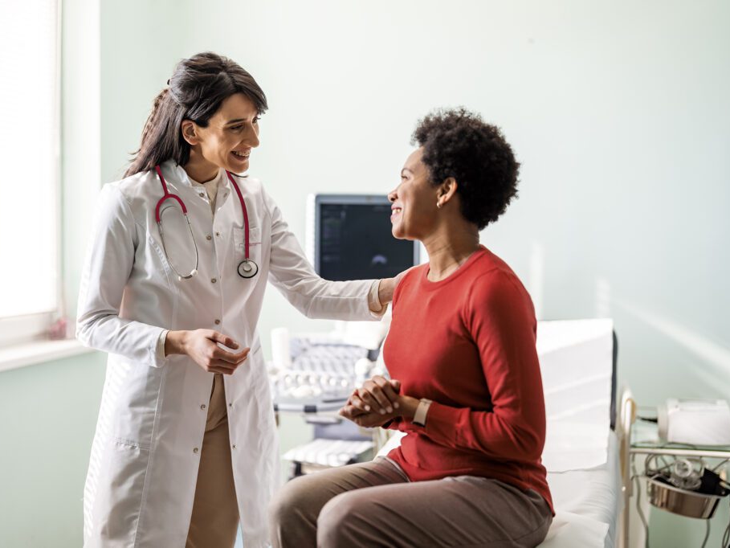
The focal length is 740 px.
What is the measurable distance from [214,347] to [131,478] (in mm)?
366

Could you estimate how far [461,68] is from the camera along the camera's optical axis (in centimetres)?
282

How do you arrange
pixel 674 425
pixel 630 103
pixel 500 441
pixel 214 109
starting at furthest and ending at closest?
pixel 630 103 → pixel 674 425 → pixel 214 109 → pixel 500 441

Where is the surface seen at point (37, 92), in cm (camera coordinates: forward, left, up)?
(266, 117, 65)

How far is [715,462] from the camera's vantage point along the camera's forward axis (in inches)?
99.5

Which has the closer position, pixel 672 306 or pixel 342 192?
pixel 672 306

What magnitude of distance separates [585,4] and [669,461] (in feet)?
5.45

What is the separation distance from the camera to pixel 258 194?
1.74 metres

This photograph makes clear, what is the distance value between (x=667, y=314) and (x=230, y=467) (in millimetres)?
1695

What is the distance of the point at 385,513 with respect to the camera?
1195 millimetres

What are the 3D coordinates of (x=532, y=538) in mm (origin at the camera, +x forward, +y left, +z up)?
(1286, -292, -463)

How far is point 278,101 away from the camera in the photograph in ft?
10.2

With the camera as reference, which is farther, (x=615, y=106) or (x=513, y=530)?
(x=615, y=106)

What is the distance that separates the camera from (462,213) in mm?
1398

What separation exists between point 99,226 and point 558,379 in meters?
1.50

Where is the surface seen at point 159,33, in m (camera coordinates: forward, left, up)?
(3.09, 0.85, 1.00)

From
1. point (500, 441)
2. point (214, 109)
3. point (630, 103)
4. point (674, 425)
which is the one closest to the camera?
point (500, 441)

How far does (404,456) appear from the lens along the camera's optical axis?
140 cm

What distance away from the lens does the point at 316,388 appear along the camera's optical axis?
2.39m

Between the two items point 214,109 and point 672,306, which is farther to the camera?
point 672,306

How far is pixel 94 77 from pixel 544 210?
172cm

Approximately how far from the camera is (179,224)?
1.55 m

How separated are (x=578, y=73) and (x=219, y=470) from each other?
191 cm
